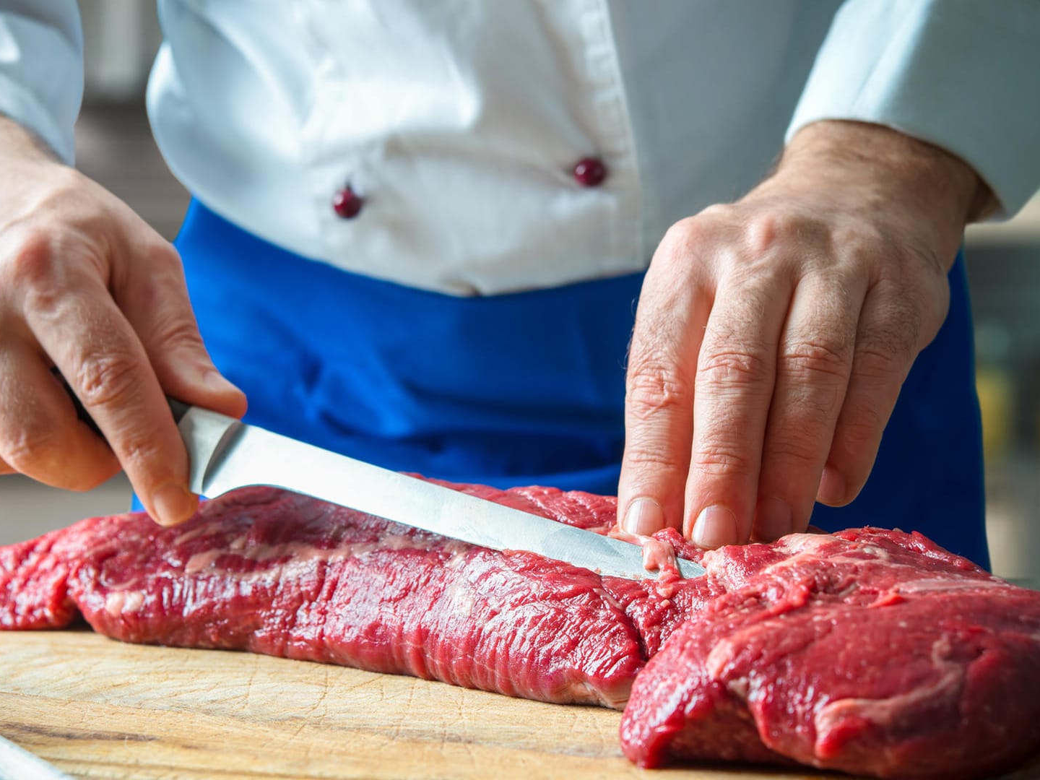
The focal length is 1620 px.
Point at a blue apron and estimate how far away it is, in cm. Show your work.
Position in the image: (524, 383)
Edges: (197, 317), (979, 461)
Apparent span = sqrt((979 - 197)^2 + (461 - 317)^2) = 795 px
Real span: about 35.2 cm
Depth = focal length * real span / apparent span = 1620 * 35.2 / 795 = 71.7 cm
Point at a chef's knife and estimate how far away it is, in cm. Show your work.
Position in the image: (384, 495)
Edges: (79, 411), (700, 572)
Apparent span = sqrt((700 - 79)^2 + (572 - 411)^2) = 642 px
Real span: about 22.4 cm
Depth = focal length * real span / apparent span = 1620 * 22.4 / 642 = 56.5 cm
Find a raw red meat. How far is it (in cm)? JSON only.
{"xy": [594, 636], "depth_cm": 51.8}
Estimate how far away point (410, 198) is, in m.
0.697
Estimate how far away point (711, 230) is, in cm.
54.2
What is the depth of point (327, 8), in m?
0.678
